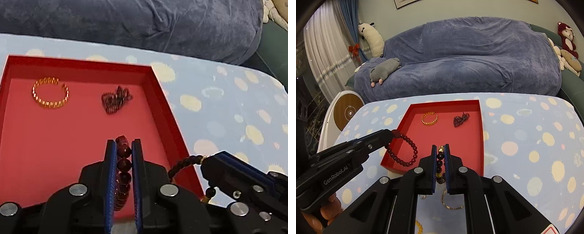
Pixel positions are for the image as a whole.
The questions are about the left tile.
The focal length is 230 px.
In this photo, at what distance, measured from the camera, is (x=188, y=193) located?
0.081 meters

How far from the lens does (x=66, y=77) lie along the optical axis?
35.3cm

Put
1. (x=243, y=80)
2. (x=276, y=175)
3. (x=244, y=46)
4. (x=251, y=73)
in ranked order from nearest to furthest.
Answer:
1. (x=276, y=175)
2. (x=243, y=80)
3. (x=251, y=73)
4. (x=244, y=46)

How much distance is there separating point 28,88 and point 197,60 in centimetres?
41.2

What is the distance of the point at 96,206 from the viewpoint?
0.078m

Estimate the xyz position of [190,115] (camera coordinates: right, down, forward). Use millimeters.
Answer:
(86, -2, 418)

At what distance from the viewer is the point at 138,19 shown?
2.822 feet

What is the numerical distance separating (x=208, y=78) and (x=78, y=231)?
0.502 meters

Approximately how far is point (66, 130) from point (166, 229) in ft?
0.863

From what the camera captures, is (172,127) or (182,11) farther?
(182,11)

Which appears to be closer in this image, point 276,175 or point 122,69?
point 276,175

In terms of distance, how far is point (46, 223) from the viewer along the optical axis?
63 mm

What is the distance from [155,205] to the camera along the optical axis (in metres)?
0.079

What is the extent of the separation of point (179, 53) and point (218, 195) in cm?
82.8

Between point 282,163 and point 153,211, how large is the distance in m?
0.462

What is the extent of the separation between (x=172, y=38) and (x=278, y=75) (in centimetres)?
60.3

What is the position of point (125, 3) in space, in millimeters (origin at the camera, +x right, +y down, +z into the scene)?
(-69, -441, 812)

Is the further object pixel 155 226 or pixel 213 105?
pixel 213 105

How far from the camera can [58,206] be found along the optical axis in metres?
0.072

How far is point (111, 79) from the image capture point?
0.386 metres

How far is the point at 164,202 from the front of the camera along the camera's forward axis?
79mm

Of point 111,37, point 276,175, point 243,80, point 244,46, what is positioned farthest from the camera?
point 244,46

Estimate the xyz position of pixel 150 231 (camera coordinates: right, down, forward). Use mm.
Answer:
(3, 39, 71)
